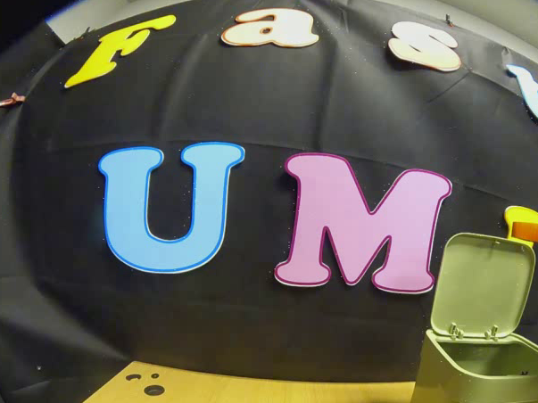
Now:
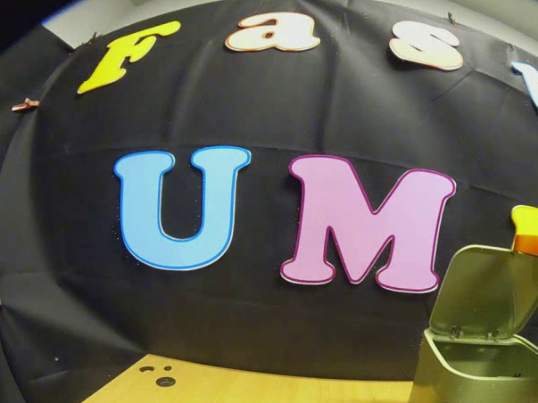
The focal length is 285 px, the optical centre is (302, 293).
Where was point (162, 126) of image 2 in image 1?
[152, 121]
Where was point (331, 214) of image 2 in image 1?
[327, 214]
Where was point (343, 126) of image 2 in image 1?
[340, 124]
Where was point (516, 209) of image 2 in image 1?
[509, 209]
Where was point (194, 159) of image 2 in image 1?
[185, 155]
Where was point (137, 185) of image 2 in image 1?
[123, 182]
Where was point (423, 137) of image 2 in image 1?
[420, 137]
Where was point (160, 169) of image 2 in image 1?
[147, 166]
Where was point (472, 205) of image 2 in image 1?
[467, 206]
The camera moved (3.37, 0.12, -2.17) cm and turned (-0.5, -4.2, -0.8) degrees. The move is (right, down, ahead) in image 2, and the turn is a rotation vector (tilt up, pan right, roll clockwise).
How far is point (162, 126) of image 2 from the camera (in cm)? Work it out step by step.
In image 1: (152, 121)
Lens distortion: too large to triangulate
Depth by eye ≈ 49.1 cm
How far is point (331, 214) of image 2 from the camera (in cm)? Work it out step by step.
In image 1: (327, 214)
Lens distortion: too large to triangulate
Depth by eye ≈ 56.6 cm
